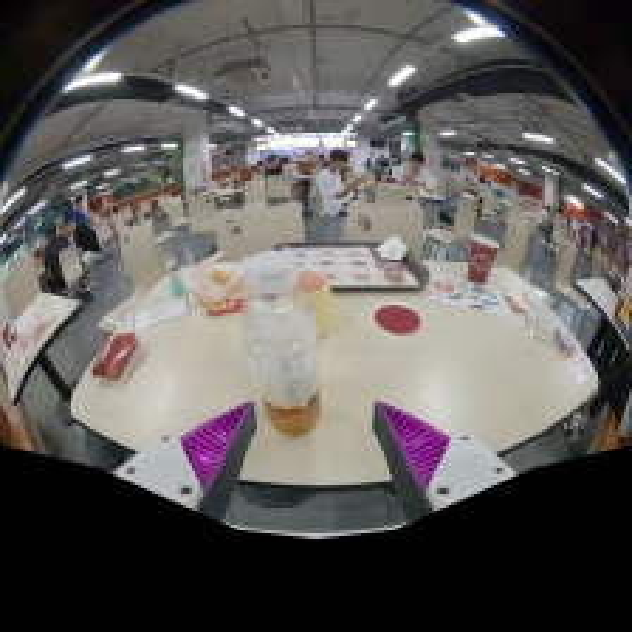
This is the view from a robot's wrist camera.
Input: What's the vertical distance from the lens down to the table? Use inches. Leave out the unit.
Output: 10.9
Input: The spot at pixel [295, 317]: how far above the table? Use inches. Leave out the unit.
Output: 6.5
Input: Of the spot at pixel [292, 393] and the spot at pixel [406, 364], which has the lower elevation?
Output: spot at pixel [406, 364]
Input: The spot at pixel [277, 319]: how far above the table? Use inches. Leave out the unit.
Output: 6.6
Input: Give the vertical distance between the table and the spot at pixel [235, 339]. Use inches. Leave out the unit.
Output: 0.0
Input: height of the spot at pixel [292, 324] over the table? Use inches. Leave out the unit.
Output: 6.3
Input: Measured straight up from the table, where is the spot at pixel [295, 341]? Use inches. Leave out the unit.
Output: 5.8
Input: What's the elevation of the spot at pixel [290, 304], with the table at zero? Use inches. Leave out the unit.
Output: 6.8
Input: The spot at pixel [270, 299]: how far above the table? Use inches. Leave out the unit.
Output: 7.1
